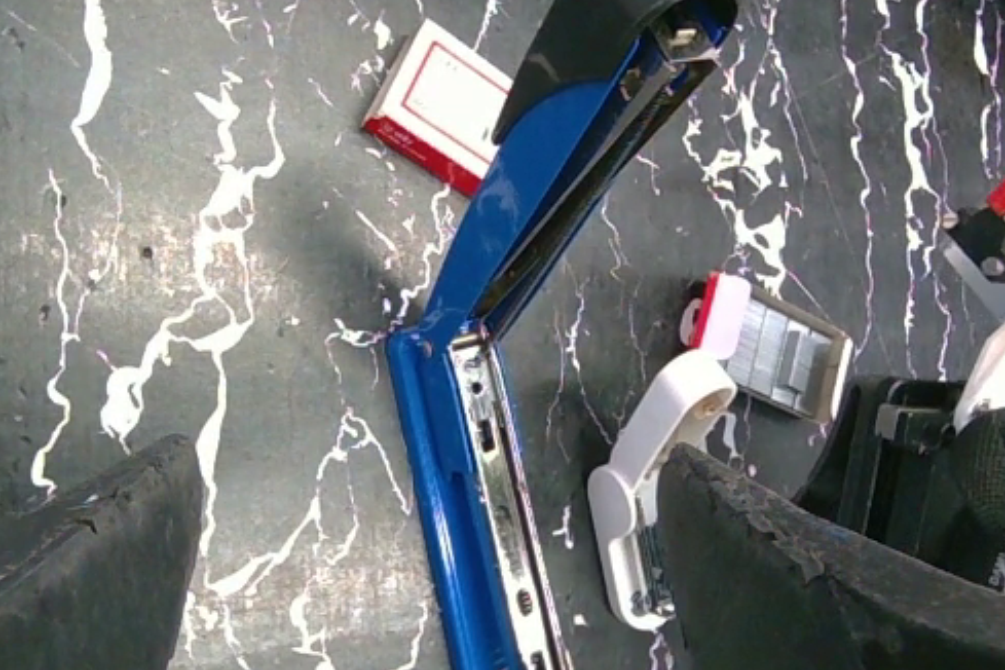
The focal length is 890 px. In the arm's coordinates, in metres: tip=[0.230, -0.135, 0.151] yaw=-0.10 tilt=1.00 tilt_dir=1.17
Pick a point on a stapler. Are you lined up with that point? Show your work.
Stapler: at (640, 17)
Spot straight below the gripper: (238, 434)
Gap right in the image ~ 0.038 m
Gap up in the image ~ 0.080 m
Image right, in the arm's axes = (cos(yaw), sin(yaw)) = (cos(-0.10), sin(-0.10)) = (0.995, -0.100)
Image up, in the arm's axes = (-sin(yaw), cos(yaw)) = (0.100, 0.995)
Move = gap right * image right + gap up * image up = 0.038 * (0.995, -0.100) + 0.080 * (0.100, 0.995) = (0.046, 0.076) m
New position = tip + move = (0.230, -0.135) + (0.046, 0.076) = (0.276, -0.059) m
Distance to move = sqrt(0.046**2 + 0.076**2) = 0.089 m
Lined up (within 0.02 m)? 0.089 >= 0.02, so no
